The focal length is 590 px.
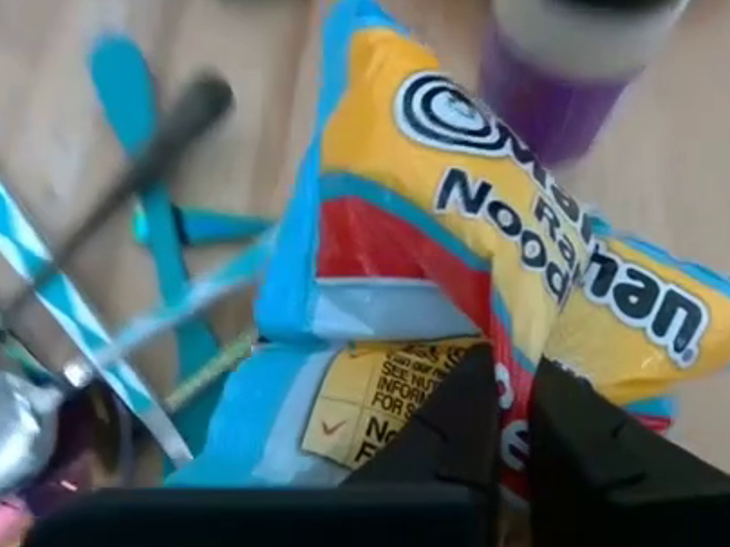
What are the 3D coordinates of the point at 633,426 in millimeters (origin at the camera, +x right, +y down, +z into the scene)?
(33, 19, 68)

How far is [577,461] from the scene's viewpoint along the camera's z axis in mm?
61

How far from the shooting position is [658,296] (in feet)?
0.349

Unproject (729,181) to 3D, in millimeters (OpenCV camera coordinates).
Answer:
(135, -34, 200)

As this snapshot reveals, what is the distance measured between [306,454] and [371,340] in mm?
23

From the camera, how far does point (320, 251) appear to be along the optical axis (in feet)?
0.370

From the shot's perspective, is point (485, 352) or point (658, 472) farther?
point (485, 352)

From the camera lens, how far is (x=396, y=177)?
0.103 metres

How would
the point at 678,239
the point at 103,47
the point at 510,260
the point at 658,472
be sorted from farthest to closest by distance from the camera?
1. the point at 103,47
2. the point at 678,239
3. the point at 510,260
4. the point at 658,472

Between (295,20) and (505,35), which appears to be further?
(295,20)

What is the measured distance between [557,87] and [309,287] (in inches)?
3.33

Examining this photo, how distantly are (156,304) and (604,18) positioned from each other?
156 millimetres

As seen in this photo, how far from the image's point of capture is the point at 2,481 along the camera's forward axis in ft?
0.572

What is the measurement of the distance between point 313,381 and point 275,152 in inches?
4.91

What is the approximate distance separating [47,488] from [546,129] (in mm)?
174

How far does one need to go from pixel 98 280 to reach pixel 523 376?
16.0 centimetres

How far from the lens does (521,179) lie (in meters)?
0.102

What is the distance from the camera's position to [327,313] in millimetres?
111

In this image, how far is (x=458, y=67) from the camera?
0.724 feet

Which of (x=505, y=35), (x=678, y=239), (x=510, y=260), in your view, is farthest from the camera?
(x=678, y=239)

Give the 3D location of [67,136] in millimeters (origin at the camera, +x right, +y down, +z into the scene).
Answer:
(-104, -49, 221)

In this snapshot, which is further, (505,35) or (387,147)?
(505,35)

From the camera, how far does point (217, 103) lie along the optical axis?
20.1 cm
